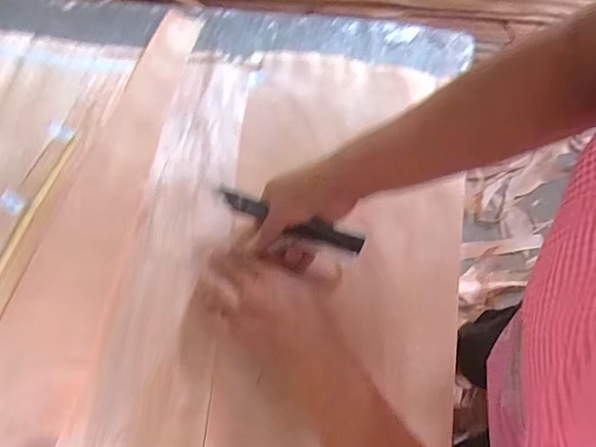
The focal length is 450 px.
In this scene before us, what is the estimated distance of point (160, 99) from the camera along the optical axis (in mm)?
533

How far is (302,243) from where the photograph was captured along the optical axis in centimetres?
43.4

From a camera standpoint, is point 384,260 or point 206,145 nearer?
point 384,260

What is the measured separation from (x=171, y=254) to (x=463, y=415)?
975mm

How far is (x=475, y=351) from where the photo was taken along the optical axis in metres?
1.075

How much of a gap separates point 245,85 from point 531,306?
405 mm

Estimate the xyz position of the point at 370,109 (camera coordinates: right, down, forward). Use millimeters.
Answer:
(85, -133, 524)

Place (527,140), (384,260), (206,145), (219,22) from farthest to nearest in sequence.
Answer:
(219,22) → (206,145) → (384,260) → (527,140)

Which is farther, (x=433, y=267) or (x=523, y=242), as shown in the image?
(x=523, y=242)

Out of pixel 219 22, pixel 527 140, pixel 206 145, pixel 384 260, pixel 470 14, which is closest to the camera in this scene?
pixel 527 140

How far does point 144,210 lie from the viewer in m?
0.480

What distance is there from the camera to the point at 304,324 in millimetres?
384

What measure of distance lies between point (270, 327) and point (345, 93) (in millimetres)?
295

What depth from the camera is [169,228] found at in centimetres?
47.1

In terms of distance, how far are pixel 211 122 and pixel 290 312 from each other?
0.263 meters

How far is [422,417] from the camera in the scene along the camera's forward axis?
1.364 feet

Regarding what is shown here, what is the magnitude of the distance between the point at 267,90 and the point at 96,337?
12.96 inches

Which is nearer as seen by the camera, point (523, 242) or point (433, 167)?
point (433, 167)

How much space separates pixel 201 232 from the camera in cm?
46.5

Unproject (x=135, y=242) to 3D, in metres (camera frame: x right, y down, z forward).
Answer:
(-0.169, 0.019, 0.468)

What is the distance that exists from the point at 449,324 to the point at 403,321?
1.79 inches

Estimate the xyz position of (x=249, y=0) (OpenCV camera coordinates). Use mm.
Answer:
(-143, -662, 1326)

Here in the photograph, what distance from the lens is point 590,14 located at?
0.298 meters
